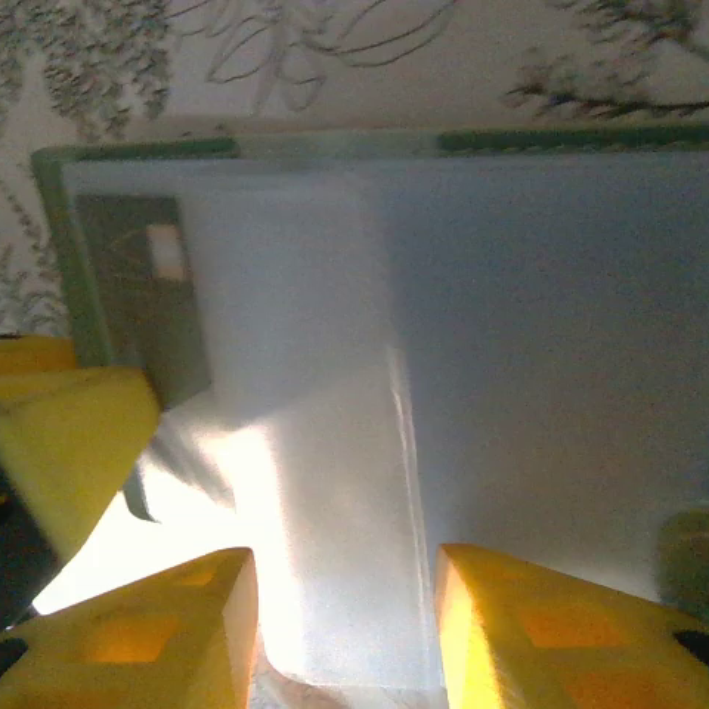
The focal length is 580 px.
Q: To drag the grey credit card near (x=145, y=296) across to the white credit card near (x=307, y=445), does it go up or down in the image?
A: down
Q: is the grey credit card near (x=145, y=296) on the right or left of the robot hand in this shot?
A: left
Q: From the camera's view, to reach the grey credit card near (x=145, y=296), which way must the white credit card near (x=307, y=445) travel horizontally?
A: left
